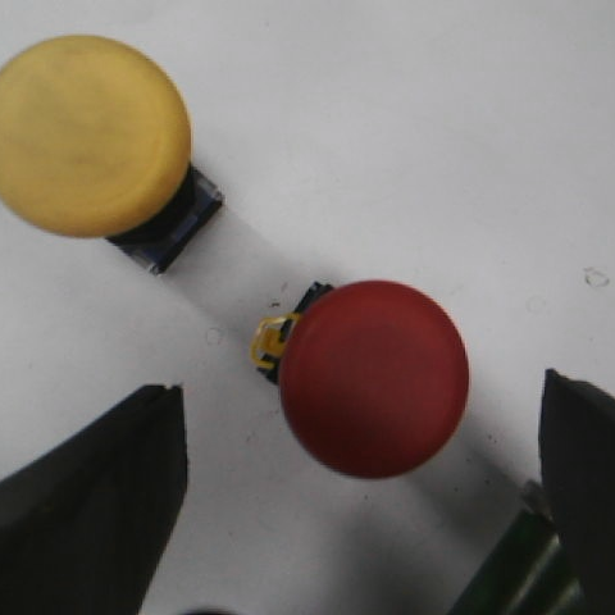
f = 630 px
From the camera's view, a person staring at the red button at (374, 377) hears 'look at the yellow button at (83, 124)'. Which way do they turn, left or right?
left

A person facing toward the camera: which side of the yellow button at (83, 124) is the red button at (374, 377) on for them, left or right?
left

